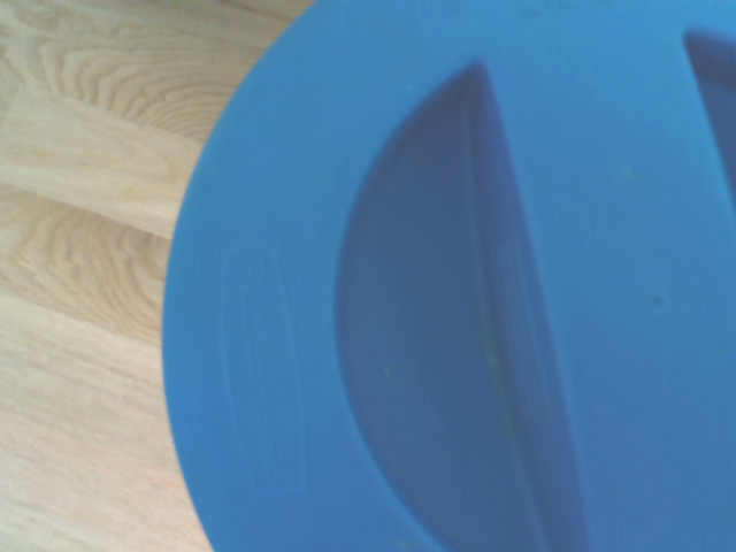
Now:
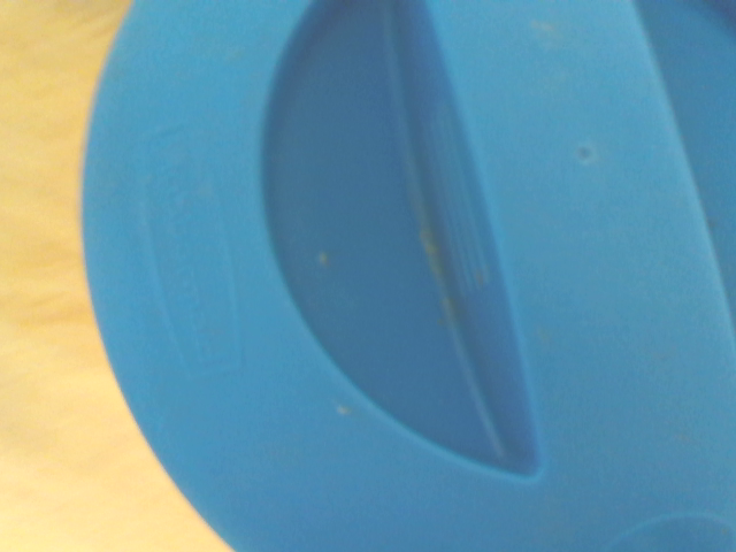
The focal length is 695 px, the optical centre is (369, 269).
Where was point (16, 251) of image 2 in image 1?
out of view
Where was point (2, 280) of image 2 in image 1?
out of view
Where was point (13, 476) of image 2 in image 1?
out of view
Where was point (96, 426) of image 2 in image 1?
out of view
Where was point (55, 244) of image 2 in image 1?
out of view
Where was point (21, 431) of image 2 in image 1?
out of view
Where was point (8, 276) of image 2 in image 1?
out of view
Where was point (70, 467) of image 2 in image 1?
out of view
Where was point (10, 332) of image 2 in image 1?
out of view
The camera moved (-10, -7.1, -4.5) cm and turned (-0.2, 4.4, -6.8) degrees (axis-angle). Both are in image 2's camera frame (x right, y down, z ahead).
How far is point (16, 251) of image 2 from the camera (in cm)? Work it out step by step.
Same point in image 1: out of view, so can't triangulate
Depth ≈ 37.4 cm
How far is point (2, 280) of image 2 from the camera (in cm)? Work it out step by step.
Same point in image 1: out of view, so can't triangulate
Depth ≈ 37.2 cm
